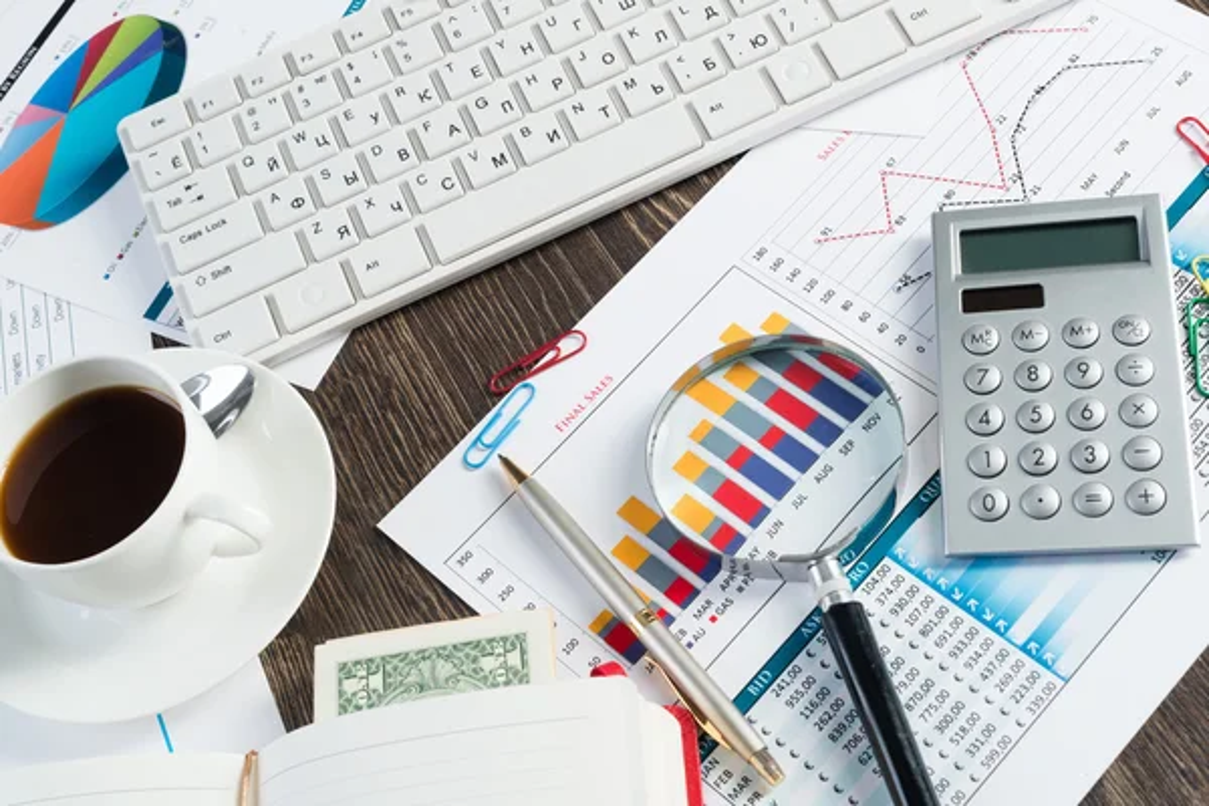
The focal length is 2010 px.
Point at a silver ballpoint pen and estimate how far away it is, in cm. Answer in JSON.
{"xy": [645, 629], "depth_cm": 63.7}
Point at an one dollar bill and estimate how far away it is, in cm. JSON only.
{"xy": [432, 661], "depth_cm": 63.5}
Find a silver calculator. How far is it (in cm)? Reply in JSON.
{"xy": [1062, 381], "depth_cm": 64.2}
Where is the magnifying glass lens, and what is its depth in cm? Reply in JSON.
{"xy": [778, 450], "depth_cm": 65.9}
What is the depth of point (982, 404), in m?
0.65
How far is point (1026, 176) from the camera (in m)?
0.69
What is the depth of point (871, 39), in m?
0.71
